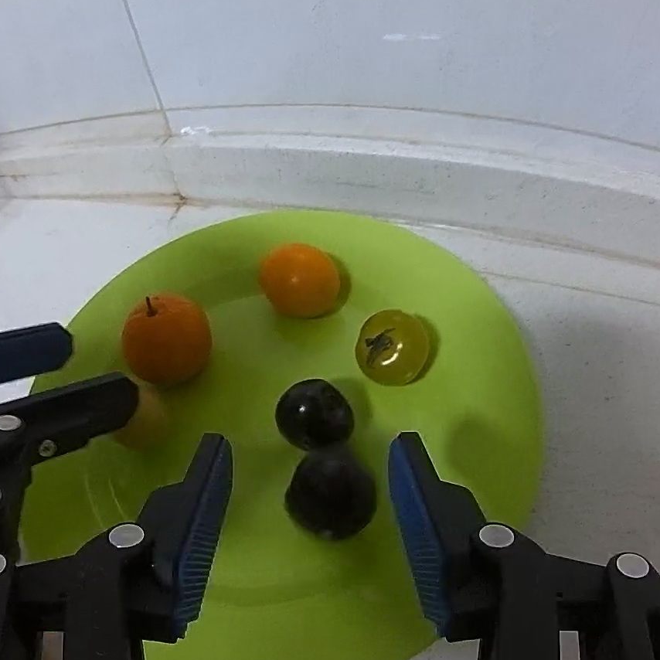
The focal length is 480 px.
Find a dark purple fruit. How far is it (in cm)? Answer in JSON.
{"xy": [313, 415], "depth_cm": 16.2}
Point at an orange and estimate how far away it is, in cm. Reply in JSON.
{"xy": [301, 279], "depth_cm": 20.1}
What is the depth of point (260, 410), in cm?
19.2
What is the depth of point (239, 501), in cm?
16.8
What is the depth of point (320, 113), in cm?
23.7
